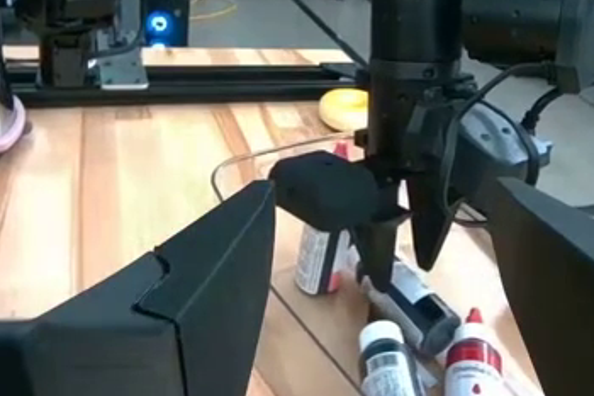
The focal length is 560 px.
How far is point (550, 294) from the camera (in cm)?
8.4
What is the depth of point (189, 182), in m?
0.522
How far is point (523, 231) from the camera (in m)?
0.093
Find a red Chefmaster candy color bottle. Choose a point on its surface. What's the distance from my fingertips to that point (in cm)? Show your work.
Where the fingertips would meet: pixel (396, 213), depth ~ 10.9 cm
Red Chefmaster candy color bottle: pixel (472, 376), depth ~ 32.8 cm
Forward = object depth - fingertip depth = 32.8 - 10.9 = 21.9 cm
Right of the fingertips ~ 6.7 cm
Down from the fingertips ~ 13.5 cm
Straight-line distance = sqrt(forward**2 + right**2 + down**2) = sqrt(21.9**2 + 6.7**2 + 13.5**2) = 26.6 cm
